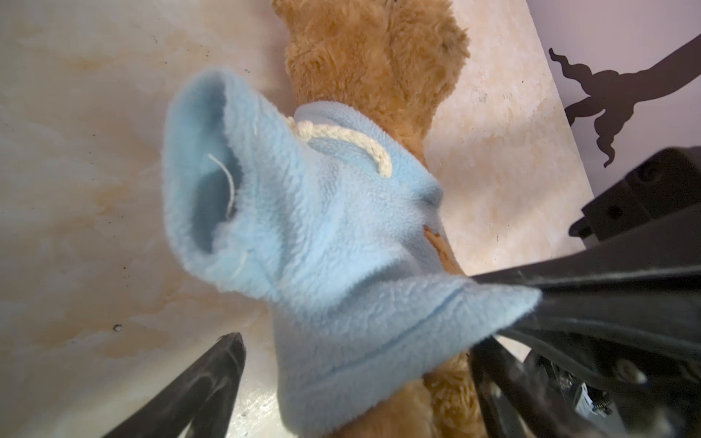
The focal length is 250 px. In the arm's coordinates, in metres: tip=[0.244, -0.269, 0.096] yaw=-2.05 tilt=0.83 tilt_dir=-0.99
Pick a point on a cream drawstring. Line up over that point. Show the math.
Cream drawstring: pixel (307, 131)
Where the gripper would land: (352, 350)
Error right in the image ≈ -0.023 m
Error up in the image ≈ 0.078 m
Image right, in the arm's axes = (cos(yaw), sin(yaw)) = (cos(-2.05), sin(-2.05)) = (-0.461, -0.887)
Image up, in the arm's axes = (-sin(yaw), cos(yaw)) = (0.887, -0.461)
Move = error right * image right + error up * image up = -0.023 * (-0.461, -0.887) + 0.078 * (0.887, -0.461) = (0.080, -0.016) m
New position = tip + move = (0.244, -0.269) + (0.080, -0.016) = (0.324, -0.285) m
Distance to move = sqrt(0.080^2 + (-0.016)^2) = 0.082 m
Lined up to begin with (within 0.02 m)? 0.082 >= 0.02, so no
